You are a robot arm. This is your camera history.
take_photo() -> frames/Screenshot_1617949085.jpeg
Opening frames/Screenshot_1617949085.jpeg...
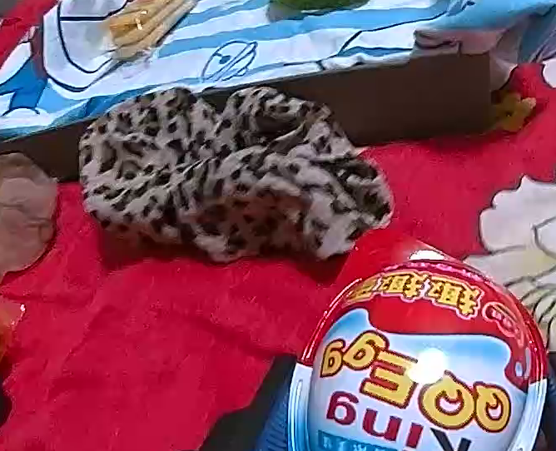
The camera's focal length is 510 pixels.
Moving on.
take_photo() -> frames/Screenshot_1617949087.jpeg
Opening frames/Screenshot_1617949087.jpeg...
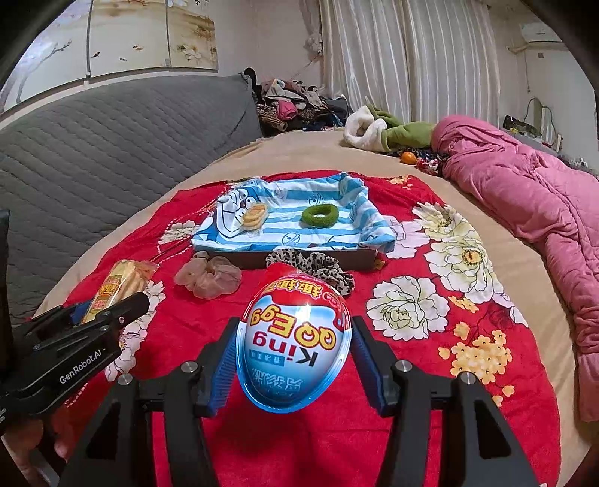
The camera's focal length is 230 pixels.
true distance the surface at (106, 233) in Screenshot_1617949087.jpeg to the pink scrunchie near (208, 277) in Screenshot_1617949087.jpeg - 603 mm
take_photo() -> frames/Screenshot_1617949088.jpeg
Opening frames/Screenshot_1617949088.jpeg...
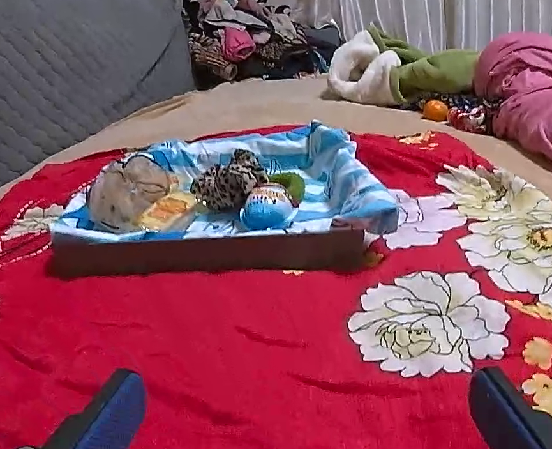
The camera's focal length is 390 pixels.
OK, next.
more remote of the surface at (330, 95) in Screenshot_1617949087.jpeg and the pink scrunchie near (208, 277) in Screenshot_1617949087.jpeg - The surface at (330, 95) in Screenshot_1617949087.jpeg
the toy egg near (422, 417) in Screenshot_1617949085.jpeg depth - 78 mm
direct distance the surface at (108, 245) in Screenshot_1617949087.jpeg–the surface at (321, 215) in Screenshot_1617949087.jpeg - 601 mm
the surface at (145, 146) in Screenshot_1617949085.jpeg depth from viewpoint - 191 mm
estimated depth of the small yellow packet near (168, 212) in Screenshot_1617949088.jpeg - 396 mm
